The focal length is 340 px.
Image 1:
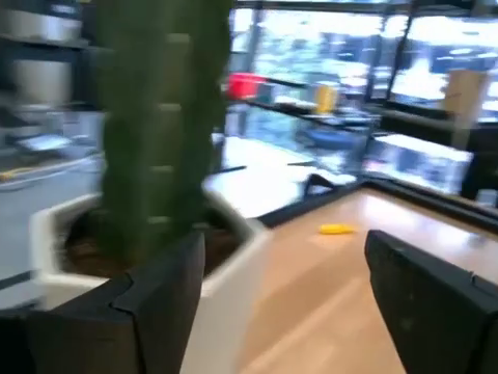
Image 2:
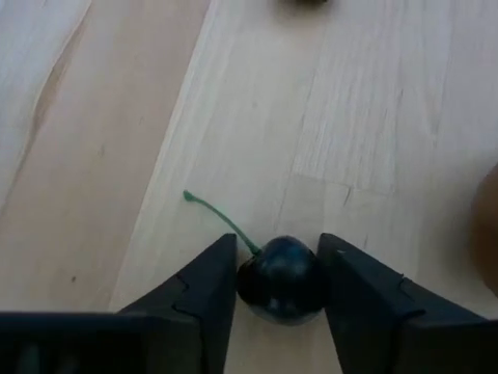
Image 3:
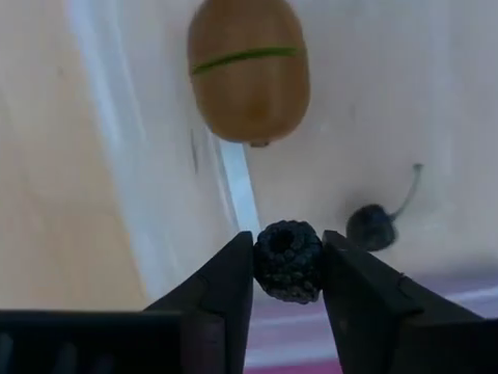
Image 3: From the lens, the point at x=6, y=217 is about 7.8 inches away.
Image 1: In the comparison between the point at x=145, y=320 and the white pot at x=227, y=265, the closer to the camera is the point at x=145, y=320.
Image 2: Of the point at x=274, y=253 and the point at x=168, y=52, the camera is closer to the point at x=274, y=253.
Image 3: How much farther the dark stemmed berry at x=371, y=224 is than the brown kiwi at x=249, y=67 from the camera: 2.0 inches.
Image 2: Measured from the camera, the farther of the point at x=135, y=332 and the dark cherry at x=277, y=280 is the dark cherry at x=277, y=280.
